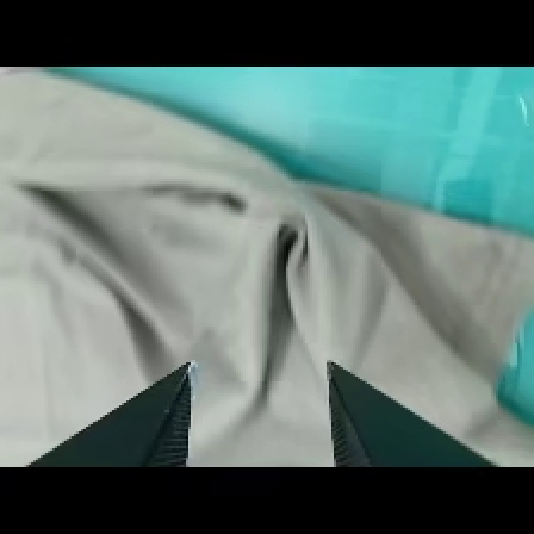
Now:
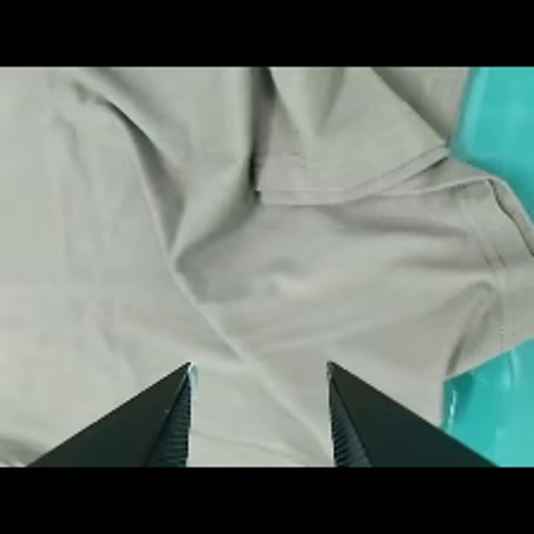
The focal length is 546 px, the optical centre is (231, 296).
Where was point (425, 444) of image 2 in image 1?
on the gripper
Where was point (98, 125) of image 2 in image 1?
[94, 287]
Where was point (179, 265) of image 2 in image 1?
hidden
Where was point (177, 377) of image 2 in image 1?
on the gripper
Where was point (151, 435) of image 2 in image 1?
on the gripper
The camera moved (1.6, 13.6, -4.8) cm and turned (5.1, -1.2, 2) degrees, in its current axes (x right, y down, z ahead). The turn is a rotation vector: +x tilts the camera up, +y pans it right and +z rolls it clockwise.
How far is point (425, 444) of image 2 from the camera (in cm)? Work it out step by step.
Match in image 1: it moves with the camera, so can't triangulate
Depth ≈ 11.0 cm
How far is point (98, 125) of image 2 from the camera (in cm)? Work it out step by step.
Match in image 1: (94, 287)
Lens distortion: small
With the camera's turn undone = (94, 287) rotated by (-5.1, 1.2, -2) degrees = (106, 340)
Disparity in y = 340 - 125 = 215 px
Pixels from centre = 340 - 296 = 44 px
Depth = (focal length × move down - pixels from centre × move ahead) / disparity = (546 × 13.6 - 44 × (-4.8)) / 215 = (7425.6 - (-211.2)) / 215 = 7636.8 / 215 = 35.5 cm
